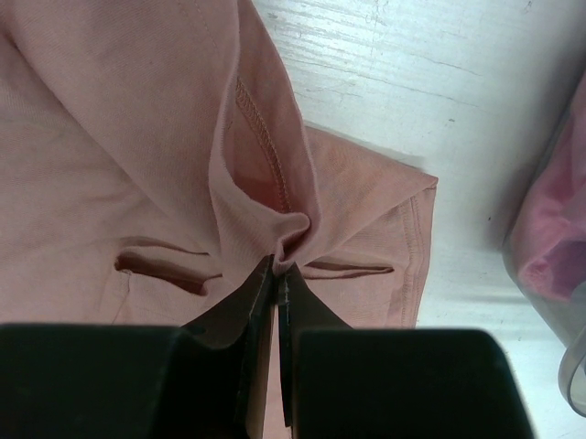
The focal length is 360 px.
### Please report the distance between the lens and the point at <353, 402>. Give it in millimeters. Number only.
30

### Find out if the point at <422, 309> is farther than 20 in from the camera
no

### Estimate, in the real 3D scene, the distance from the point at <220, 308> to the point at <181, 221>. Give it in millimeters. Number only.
95

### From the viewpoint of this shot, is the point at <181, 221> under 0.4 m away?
yes

